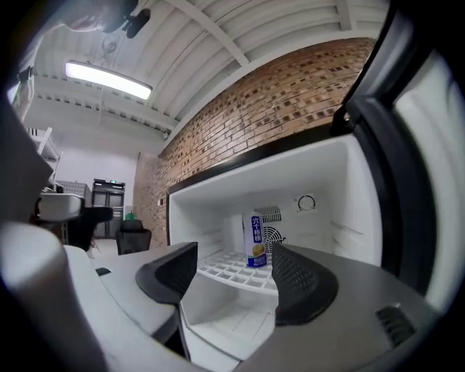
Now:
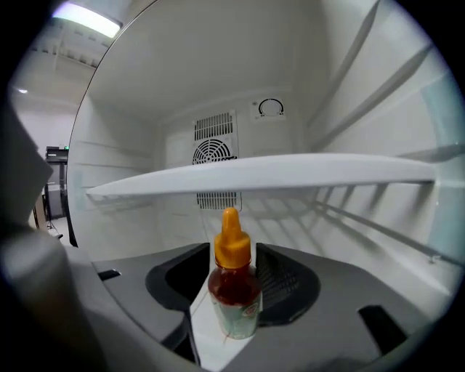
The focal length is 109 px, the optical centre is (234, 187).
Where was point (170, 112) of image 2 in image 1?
[233, 202]
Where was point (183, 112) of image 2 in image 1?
[243, 201]
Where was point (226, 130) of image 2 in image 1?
[276, 218]
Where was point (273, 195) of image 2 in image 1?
hidden
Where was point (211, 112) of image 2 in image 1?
[264, 204]
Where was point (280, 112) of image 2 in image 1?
[313, 207]
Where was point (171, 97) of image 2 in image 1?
[236, 198]
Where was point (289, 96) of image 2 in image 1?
[319, 193]
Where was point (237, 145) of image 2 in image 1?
[286, 231]
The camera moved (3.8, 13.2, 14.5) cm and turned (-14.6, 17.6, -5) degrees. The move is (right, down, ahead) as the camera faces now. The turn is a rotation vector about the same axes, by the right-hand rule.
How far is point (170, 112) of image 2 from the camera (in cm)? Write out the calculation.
In image 1: (233, 202)
Lens distortion: too large to triangulate
Depth by eye ~ 21.2 cm
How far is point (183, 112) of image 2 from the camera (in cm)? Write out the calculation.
In image 1: (243, 201)
Lens distortion: too large to triangulate
Depth by eye ~ 21.8 cm
